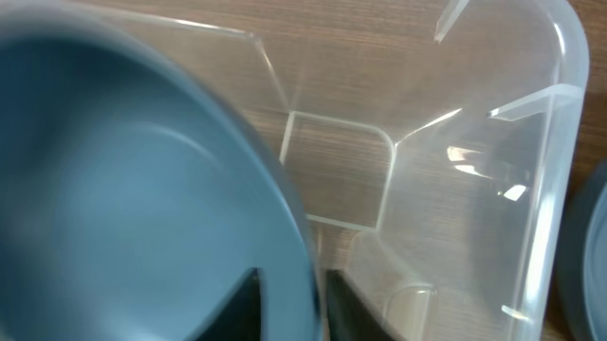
to point at the container near column 410, row 98 how must the gripper move in left right and up down
A. 7.6 cm to the right, 2.7 cm down
B. 7.6 cm to the left, 2.7 cm up
C. 7.6 cm to the right, 2.7 cm up
D. 7.6 cm to the left, 2.7 cm down
Answer:
C. 7.6 cm to the right, 2.7 cm up
How far does the hand have to reach forward to get level with the container near column 410, row 98?
A. 93.8 cm
B. 14.6 cm
C. 50.5 cm
D. 27.2 cm
Answer:
B. 14.6 cm
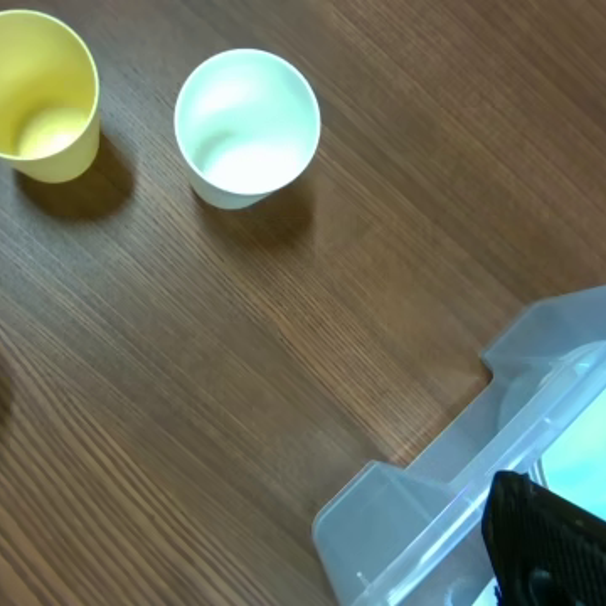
to point at the container near column 411, row 546 how must the gripper move in left right and up down
A. 8.0 cm to the left, 12.2 cm down
B. 8.0 cm to the left, 12.2 cm up
C. 8.0 cm to the right, 12.2 cm up
D. 8.0 cm to the right, 12.2 cm down
Answer:
D. 8.0 cm to the right, 12.2 cm down
How far does the hand have to reach forward to get level with the container near column 411, row 546?
A. 34.5 cm
B. 66.8 cm
C. 9.2 cm
D. 17.8 cm
Answer:
C. 9.2 cm
